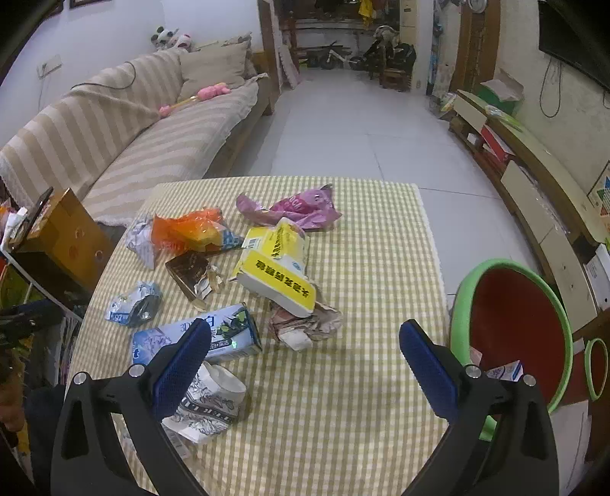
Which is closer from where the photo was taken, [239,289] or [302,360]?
[302,360]

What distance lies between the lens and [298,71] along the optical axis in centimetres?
262.0

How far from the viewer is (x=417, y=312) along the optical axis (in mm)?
244

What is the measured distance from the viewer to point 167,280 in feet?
0.941

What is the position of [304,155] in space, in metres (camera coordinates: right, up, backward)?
(-0.006, 0.578, -1.247)

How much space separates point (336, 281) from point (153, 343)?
221mm

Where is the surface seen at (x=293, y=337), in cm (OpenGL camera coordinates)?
(-1.0, -6.7, -19.0)

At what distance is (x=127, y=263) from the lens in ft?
1.013

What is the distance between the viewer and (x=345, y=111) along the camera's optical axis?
1.677m

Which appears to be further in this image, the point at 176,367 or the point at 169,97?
the point at 169,97

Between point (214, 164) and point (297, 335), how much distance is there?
0.752m

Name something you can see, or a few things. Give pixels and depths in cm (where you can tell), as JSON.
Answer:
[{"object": "bin", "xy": [514, 305]}, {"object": "yellow cardboard box", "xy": [278, 282], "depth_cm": 18.8}, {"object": "crinkled glossy orange wrapper", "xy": [187, 229], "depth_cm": 26.1}, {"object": "tablecloth", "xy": [373, 244], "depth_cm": 30.3}]

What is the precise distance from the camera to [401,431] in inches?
6.66

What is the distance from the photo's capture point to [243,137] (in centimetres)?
105.5

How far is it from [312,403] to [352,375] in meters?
0.049

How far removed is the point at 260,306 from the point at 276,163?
1123 millimetres

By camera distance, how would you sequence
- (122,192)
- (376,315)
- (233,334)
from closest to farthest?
(233,334)
(376,315)
(122,192)

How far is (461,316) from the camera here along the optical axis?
20.1 cm
